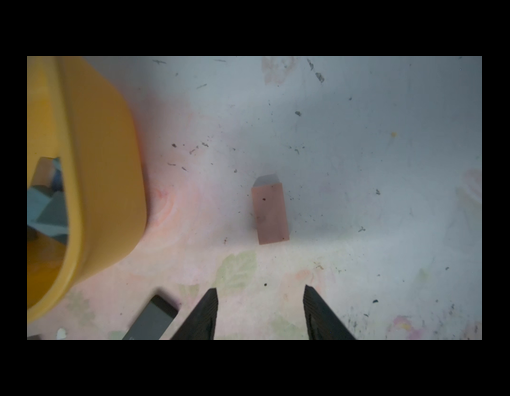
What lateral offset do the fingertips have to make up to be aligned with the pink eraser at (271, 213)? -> Right 1.1cm
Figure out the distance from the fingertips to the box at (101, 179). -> About 10.7cm
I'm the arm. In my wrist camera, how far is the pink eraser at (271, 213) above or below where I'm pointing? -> Up 2.3cm
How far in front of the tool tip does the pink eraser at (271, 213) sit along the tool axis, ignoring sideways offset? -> About 4.9cm
